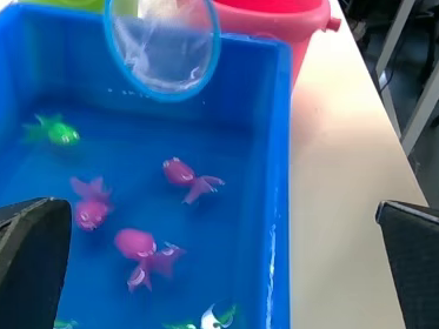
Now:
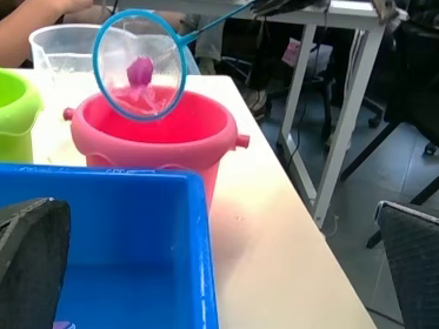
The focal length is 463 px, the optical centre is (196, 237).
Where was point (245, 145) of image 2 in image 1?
[335, 28]
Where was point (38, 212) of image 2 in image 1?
on the gripper
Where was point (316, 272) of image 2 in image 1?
[384, 162]
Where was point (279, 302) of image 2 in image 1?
[345, 180]
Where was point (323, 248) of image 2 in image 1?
[395, 145]
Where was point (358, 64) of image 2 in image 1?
out of view
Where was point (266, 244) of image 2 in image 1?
[341, 134]
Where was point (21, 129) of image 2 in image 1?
out of view
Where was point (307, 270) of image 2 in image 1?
[377, 160]
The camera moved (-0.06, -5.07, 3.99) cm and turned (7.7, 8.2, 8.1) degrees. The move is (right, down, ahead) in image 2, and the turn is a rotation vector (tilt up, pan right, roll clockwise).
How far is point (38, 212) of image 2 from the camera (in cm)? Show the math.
In image 1: it moves with the camera, so can't triangulate
Estimated depth ≈ 7.8 cm
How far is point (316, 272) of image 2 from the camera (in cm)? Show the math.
In image 1: (384, 162)
Lens distortion: small
Without the rotation = (384, 162) rotated by (-7.7, -8.2, -8.1) degrees = (301, 207)
Disparity in y = 207 - 272 = -65 px
Pixels from centre = 207 - 237 = -30 px
Depth = (focal length · move down - pixels from centre · move ahead) / disparity = (463 · (-5.07) - (-30) · 3.99) / (-65) = (-2347.41 - (-119.7)) / (-65) = -2227.71 / (-65) = 34.3 cm
